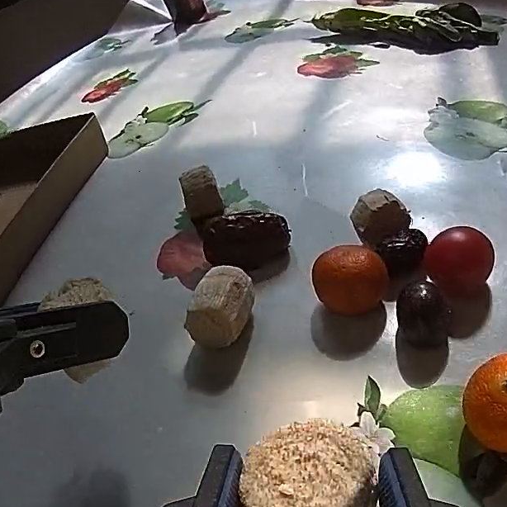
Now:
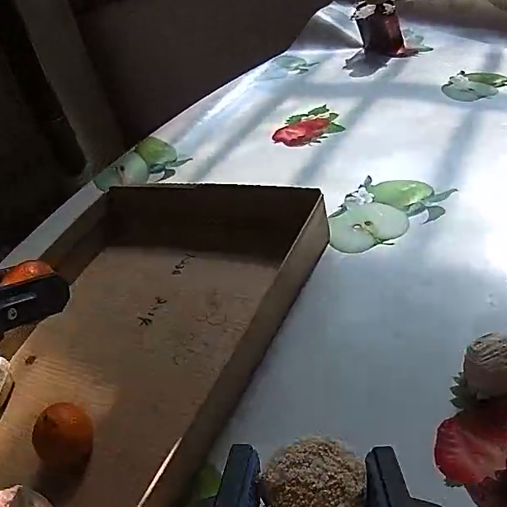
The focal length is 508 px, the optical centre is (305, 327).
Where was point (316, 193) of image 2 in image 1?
[88, 117]
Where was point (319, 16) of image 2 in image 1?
[134, 1]
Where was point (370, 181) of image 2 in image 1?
[146, 110]
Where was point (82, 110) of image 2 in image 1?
out of view
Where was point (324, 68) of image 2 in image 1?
[135, 43]
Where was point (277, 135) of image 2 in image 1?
[86, 98]
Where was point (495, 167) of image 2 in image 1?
[250, 79]
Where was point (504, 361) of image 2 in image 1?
[203, 179]
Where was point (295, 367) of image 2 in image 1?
[66, 236]
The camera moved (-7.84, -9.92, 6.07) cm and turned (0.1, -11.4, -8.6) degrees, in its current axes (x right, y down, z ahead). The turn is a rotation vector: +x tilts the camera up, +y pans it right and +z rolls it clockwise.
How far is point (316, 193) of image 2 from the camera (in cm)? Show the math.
Same point in image 1: (88, 117)
Lens distortion: too large to triangulate
Estimated depth ≈ 31.2 cm
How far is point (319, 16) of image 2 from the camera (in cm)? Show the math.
Same point in image 1: (134, 1)
Lens distortion: too large to triangulate
Estimated depth ≈ 62.1 cm
